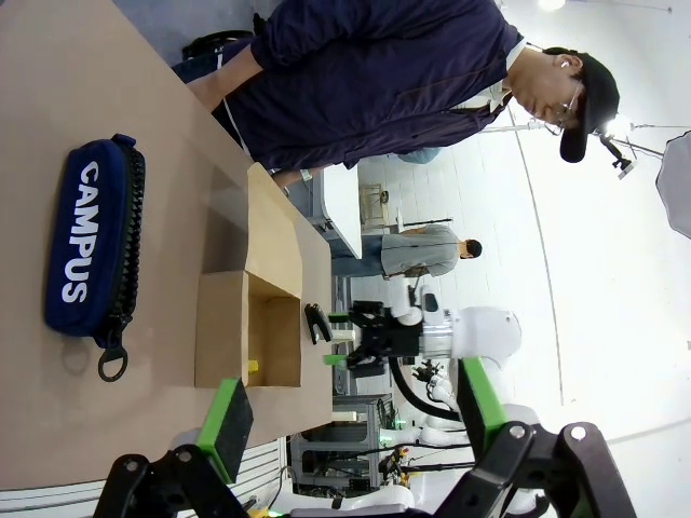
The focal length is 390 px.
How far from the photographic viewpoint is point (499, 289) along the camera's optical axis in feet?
13.264

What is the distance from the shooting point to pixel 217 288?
59.1 centimetres

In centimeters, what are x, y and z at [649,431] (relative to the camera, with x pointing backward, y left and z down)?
(-296.4, -320.5, 175.4)

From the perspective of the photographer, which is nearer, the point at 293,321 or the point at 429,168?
the point at 293,321

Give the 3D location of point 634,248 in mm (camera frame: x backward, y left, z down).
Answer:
(-3548, -3226, -186)

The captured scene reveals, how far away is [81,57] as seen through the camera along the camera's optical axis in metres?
0.352

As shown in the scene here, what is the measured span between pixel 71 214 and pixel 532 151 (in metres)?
4.868

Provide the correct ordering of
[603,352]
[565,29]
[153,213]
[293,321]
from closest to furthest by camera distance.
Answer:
[153,213], [293,321], [603,352], [565,29]

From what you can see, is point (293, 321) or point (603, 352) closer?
point (293, 321)

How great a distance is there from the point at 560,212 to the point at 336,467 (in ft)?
11.666

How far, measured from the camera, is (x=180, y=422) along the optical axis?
50.8 cm

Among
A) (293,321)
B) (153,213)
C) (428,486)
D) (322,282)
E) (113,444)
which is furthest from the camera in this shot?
(428,486)

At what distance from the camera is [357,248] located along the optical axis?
5.697ft

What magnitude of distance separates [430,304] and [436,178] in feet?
13.824

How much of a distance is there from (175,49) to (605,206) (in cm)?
442.6

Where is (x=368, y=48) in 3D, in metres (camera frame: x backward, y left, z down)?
(-0.669, -0.043, -0.416)

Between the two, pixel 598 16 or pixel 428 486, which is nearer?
pixel 428 486

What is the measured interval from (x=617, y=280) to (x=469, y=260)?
1.733 meters

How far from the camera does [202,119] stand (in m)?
0.633

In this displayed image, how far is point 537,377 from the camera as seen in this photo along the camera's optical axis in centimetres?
366.8

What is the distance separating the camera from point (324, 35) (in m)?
0.630

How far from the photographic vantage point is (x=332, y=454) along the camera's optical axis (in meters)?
2.665

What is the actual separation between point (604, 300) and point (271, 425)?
160.01 inches
